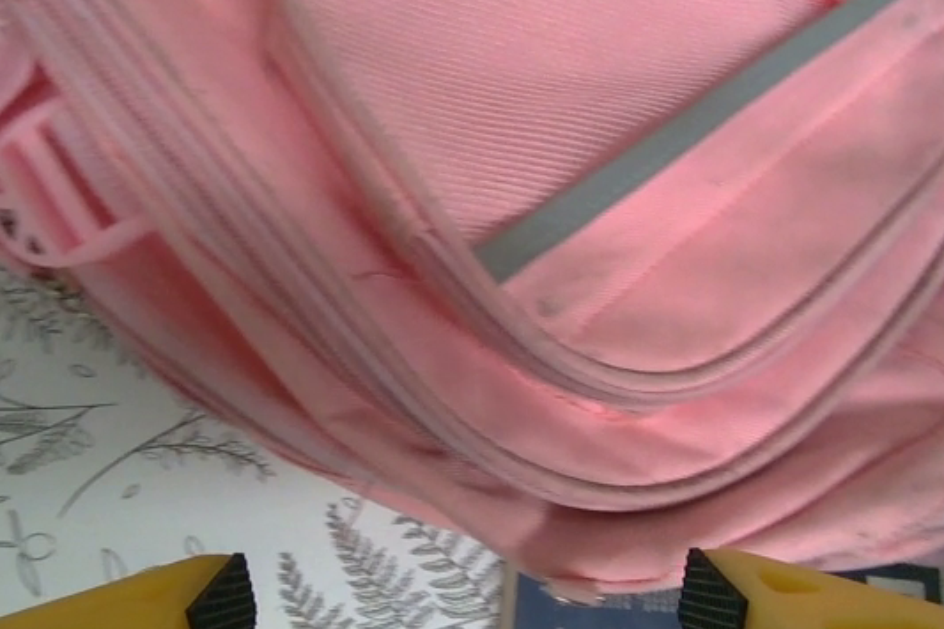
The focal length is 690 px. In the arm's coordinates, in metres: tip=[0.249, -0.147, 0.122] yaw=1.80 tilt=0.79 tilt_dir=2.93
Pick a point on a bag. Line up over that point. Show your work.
Bag: pixel (592, 170)
Going straight down, the gripper lands at: (312, 544)
Gap right in the picture ≈ 0.051 m
Gap up in the picture ≈ 0.089 m
Picture right, in the arm's axes = (cos(yaw), sin(yaw)) = (cos(1.80), sin(1.80)) = (-0.227, 0.974)
Picture up, in the arm's axes = (-sin(yaw), cos(yaw)) = (-0.974, -0.227)
Move = gap right × picture right + gap up × picture up = 0.051 × (-0.227, 0.974) + 0.089 × (-0.974, -0.227) = (-0.098, 0.029) m
Goal = tip + move = (0.249, -0.147) + (-0.098, 0.029) = (0.151, -0.118) m
Length of the move = √((-0.098)² + 0.029²) = 0.102 m
Lined up before moving (within 0.02 m)? 0.102 ≥ 0.02, so no
